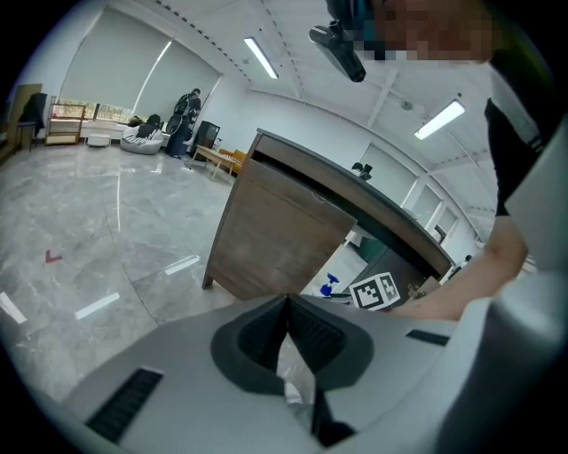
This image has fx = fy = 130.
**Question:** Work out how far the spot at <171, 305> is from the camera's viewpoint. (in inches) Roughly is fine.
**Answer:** 17 inches

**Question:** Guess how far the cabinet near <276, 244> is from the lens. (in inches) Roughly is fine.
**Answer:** 17 inches

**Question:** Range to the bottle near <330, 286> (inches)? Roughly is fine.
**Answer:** 14 inches

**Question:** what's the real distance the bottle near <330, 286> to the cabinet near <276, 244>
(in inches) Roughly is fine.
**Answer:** 8 inches

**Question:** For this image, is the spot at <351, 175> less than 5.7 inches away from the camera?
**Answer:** no

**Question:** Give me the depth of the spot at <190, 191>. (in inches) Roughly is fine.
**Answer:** 56 inches

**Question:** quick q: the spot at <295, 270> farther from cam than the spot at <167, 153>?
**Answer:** no

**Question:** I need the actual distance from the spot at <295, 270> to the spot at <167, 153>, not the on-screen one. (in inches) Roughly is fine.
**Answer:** 147 inches

